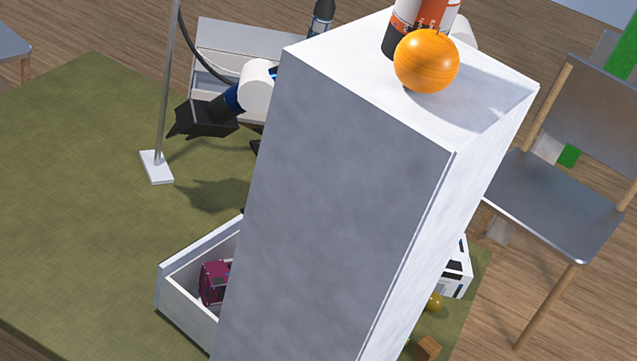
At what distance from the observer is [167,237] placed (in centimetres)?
143.1

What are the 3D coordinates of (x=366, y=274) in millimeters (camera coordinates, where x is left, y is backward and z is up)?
(-62, -862, -122)

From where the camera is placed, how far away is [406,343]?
1351 millimetres

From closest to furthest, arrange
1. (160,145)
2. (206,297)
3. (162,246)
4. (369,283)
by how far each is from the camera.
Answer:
(369,283) → (206,297) → (162,246) → (160,145)

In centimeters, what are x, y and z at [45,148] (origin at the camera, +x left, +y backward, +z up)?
(63.4, -155.0, 7.4)

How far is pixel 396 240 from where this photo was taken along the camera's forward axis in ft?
2.649

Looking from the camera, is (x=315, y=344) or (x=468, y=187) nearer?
(x=468, y=187)

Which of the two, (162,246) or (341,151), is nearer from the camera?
(341,151)

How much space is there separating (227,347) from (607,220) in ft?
5.076

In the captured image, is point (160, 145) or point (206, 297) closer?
point (206, 297)

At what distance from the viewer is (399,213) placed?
0.788 meters

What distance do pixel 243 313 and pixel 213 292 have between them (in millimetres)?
202

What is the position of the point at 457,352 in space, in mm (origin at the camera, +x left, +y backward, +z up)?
(-461, -2221, -571)

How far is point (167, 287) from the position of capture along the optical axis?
1.214 metres

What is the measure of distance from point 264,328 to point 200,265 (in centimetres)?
29.2

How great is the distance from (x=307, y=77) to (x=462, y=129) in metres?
0.191

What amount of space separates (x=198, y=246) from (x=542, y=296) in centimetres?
170.0

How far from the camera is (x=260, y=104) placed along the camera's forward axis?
4.159 ft

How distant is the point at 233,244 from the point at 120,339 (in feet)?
0.939

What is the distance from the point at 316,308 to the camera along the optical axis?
3.111ft

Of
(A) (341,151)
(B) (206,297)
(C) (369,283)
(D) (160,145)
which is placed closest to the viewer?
(A) (341,151)

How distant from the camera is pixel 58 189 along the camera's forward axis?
4.789 feet

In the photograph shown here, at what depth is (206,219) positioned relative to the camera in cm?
150.1
